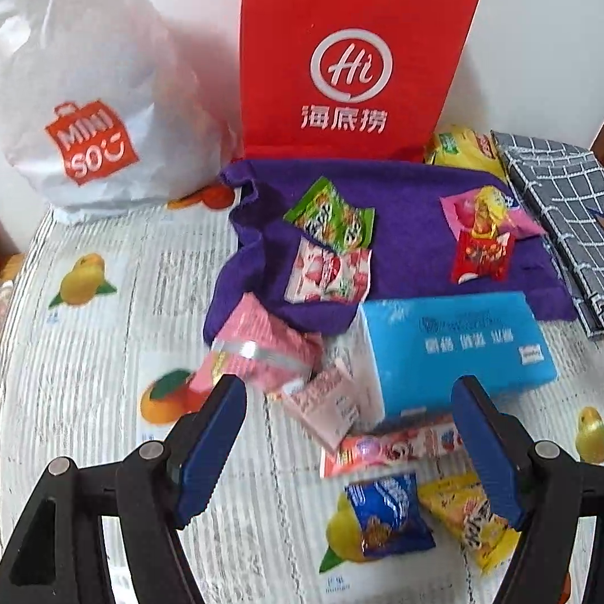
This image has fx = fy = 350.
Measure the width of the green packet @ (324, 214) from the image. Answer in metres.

0.048 m

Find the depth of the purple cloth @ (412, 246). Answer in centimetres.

37.0 cm

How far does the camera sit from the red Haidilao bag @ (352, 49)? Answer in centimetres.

28.3 cm

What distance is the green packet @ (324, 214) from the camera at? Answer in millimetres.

323 mm

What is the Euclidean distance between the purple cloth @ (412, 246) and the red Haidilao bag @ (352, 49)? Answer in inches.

8.6 in

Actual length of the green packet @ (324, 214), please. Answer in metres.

0.081 m

